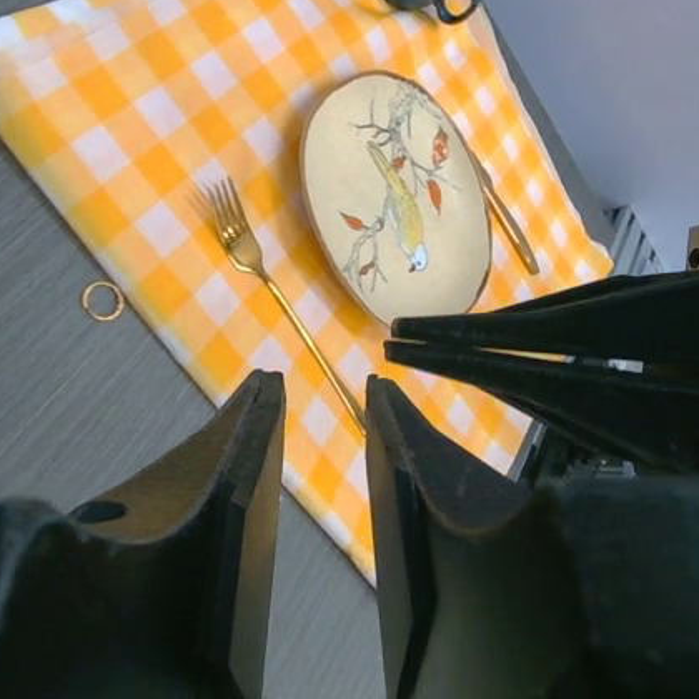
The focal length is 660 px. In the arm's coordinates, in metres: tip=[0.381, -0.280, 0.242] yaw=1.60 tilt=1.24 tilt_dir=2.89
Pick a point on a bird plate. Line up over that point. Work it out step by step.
Bird plate: at (395, 203)
Going straight down, the gripper lands at: (37, 435)
Gap right in the picture ≈ 0.235 m
Gap up in the picture ≈ 0.181 m
Picture right, in the arm's axes = (cos(yaw), sin(yaw)) = (cos(1.60), sin(1.60)) = (-0.029, 1.000)
Picture up, in the arm's axes = (-sin(yaw), cos(yaw)) = (-1.000, -0.029)
Move = gap right × picture right + gap up × picture up = 0.235 × (-0.029, 1.000) + 0.181 × (-1.000, -0.029) = (-0.188, 0.230) m
Goal = tip + move = (0.381, -0.280) + (-0.188, 0.230) = (0.193, -0.050) m
Distance to move = √((-0.188)² + 0.230²) = 0.297 m
Lined up to begin with (within 0.02 m)? 0.297 ≥ 0.02, so no
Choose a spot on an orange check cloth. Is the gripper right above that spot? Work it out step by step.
Orange check cloth: at (177, 75)
Going straight down, the gripper lands at: (37, 435)
Gap right in the picture ≈ 0.054 m
Gap up in the picture ≈ 0.217 m
Picture right, in the arm's axes = (cos(yaw), sin(yaw)) = (cos(1.60), sin(1.60)) = (-0.029, 1.000)
Picture up, in the arm's axes = (-sin(yaw), cos(yaw)) = (-1.000, -0.029)
Move = gap right × picture right + gap up × picture up = 0.054 × (-0.029, 1.000) + 0.217 × (-1.000, -0.029) = (-0.219, 0.048) m
Goal = tip + move = (0.381, -0.280) + (-0.219, 0.048) = (0.162, -0.232) m
Distance to move = √((-0.219)² + 0.048²) = 0.224 m
Lined up (within 0.02 m)? 0.224 ≥ 0.02, so no
